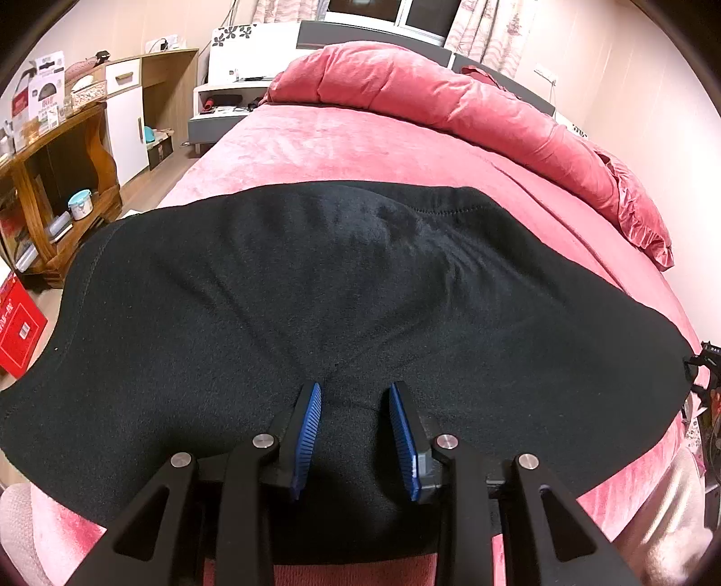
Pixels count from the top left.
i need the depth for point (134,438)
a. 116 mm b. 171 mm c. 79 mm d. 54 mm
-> c. 79 mm
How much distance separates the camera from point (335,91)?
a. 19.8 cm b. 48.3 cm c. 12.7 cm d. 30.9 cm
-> b. 48.3 cm
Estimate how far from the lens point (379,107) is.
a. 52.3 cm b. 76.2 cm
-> a. 52.3 cm
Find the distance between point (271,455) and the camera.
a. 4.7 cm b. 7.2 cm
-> b. 7.2 cm
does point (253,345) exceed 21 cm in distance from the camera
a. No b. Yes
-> a. No
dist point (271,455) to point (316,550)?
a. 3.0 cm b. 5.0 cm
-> b. 5.0 cm
